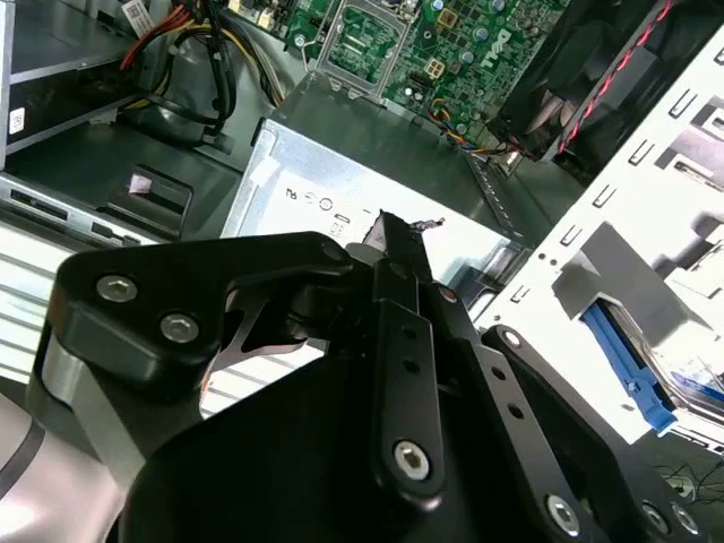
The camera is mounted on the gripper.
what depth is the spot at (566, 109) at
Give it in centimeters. Approximately 21.6 cm.
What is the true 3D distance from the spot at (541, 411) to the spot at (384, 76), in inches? Approximately 10.2 in.
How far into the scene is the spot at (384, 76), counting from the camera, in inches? Approximately 11.8 in.
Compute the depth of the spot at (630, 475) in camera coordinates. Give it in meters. Approximately 0.079 m.
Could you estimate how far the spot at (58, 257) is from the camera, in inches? Approximately 8.9 in.
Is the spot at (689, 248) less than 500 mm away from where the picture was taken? Yes.
